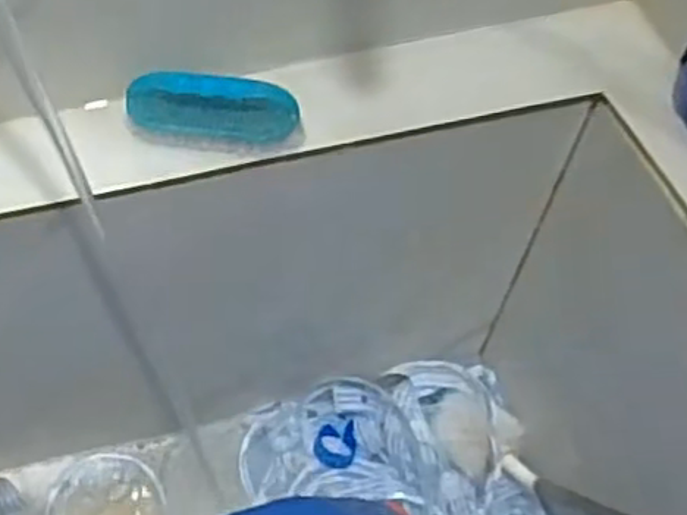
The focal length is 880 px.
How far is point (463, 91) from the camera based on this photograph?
65.9cm

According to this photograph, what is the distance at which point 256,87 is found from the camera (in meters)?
0.616

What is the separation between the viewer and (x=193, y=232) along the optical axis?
0.924 metres

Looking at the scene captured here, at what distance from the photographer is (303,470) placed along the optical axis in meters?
0.899

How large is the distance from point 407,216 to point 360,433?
0.732 feet

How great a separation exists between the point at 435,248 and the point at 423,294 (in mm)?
49

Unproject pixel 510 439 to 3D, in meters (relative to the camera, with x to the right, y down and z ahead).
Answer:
(0.153, 0.172, 0.910)

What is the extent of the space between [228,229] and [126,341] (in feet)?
0.526

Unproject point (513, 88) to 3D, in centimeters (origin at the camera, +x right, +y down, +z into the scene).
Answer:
(11.9, -12.3, 66.3)

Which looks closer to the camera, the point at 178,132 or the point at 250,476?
the point at 178,132

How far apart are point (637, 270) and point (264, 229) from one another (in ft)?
1.153

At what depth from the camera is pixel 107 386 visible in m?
0.924

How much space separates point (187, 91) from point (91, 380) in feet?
1.391

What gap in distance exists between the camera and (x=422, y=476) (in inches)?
35.46

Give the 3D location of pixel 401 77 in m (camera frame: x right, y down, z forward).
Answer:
(0.041, -0.134, 0.662)

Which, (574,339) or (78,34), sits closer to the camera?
(78,34)

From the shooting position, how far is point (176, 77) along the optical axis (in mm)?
607

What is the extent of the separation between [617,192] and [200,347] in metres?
0.437

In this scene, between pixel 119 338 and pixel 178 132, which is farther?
pixel 119 338

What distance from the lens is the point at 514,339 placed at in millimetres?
996

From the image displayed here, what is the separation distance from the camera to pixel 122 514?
35.41 inches
